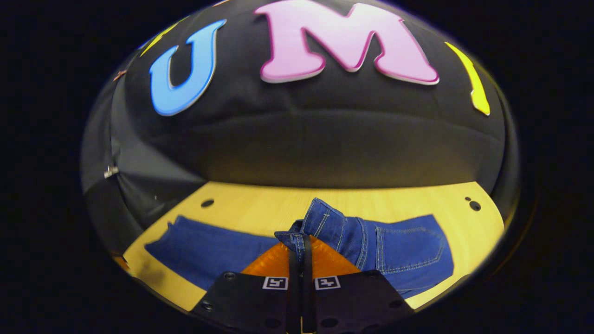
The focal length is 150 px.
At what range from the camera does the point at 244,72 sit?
22.5cm

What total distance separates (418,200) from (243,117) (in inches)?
20.46

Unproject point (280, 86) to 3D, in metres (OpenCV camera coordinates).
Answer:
(-0.033, -0.184, 0.243)

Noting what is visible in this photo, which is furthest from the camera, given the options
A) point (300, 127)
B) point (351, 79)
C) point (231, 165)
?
point (231, 165)

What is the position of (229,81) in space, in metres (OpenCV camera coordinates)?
(-0.148, -0.217, 0.239)

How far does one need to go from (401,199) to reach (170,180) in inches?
32.13

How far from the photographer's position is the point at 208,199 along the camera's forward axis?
0.43 m

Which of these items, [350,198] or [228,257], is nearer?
[228,257]

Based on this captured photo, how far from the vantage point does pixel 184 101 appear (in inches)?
10.10

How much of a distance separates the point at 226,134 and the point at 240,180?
192mm

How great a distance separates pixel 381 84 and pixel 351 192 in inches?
12.64

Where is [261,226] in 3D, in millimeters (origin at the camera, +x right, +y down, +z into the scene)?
(-85, 149, 318)

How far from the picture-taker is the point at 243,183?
18.76 inches

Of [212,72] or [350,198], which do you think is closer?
[212,72]

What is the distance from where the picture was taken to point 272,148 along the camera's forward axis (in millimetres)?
352

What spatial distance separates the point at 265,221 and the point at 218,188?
274 mm

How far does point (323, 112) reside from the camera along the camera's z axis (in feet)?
0.89

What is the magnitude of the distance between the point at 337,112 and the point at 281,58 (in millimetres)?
166

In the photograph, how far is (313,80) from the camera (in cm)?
22.7

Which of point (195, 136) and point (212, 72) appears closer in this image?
point (212, 72)

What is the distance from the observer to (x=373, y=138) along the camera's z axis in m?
0.28

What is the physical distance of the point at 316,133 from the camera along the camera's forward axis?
30.6cm

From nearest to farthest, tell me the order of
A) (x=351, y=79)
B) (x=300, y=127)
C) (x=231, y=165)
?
(x=351, y=79), (x=300, y=127), (x=231, y=165)
